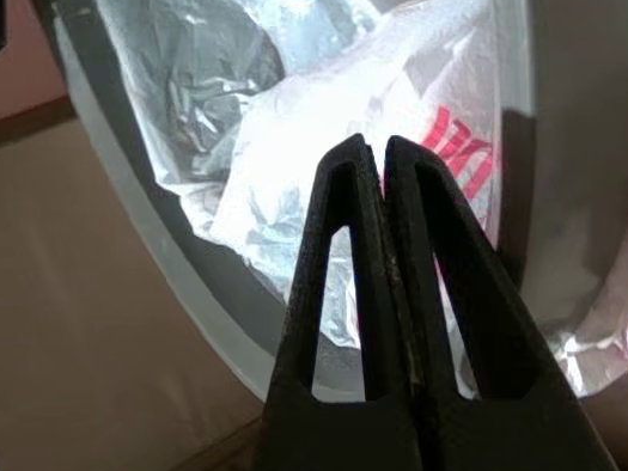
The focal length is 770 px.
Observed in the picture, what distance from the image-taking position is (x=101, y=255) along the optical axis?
3.010 ft

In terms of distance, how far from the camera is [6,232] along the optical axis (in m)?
0.84

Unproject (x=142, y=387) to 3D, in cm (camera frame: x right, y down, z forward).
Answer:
(-22.5, 19.9, 103.1)

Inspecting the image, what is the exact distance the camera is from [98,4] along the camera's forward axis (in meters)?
0.29

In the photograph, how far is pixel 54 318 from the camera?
905 mm

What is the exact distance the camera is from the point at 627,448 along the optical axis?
0.57 meters

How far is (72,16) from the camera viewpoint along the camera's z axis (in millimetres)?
285

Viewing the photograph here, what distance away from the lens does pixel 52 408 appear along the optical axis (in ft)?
3.12

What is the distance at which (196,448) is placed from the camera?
3.734 ft

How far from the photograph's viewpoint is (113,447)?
1.04m
